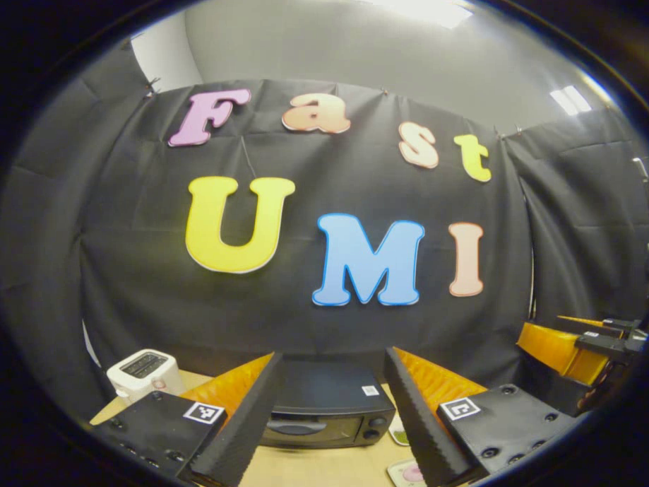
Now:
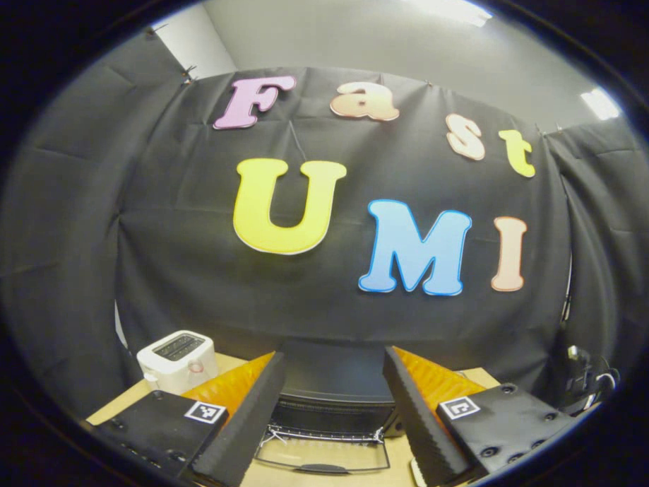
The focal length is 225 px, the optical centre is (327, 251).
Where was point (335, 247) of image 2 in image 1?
[287, 263]
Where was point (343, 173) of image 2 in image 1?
[292, 189]
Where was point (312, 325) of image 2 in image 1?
[270, 341]
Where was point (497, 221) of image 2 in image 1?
[452, 228]
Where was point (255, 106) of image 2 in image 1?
[210, 122]
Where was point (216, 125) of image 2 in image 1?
[171, 142]
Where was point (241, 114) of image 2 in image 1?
[195, 130]
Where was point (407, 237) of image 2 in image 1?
[359, 250]
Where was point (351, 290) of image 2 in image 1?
[305, 305]
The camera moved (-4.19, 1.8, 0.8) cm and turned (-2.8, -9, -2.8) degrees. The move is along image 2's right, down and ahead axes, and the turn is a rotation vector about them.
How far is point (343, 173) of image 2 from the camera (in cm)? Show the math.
Match in image 1: (292, 189)
Lens distortion: too large to triangulate
Estimated depth ≈ 65.9 cm
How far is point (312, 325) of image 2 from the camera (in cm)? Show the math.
Match in image 1: (270, 341)
Lens distortion: too large to triangulate
Estimated depth ≈ 67.1 cm
